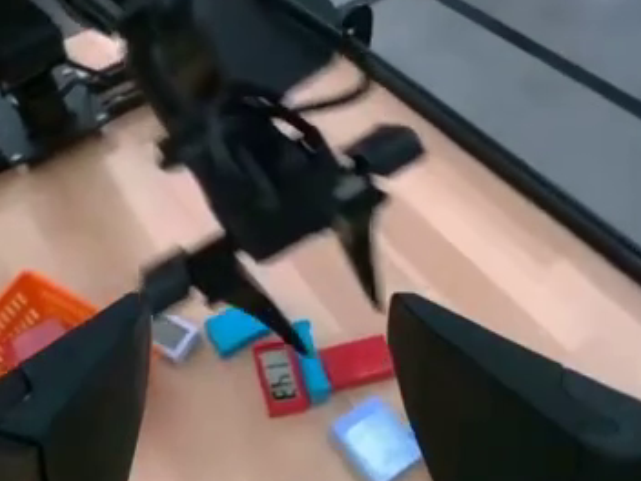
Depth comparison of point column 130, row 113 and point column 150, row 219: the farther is point column 130, row 113.
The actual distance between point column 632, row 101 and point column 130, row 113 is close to 181.3 cm.
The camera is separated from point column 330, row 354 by 51.1 cm.
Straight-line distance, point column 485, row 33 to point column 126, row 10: 215.5 cm.
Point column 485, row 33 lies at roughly 222.8 cm from the camera.
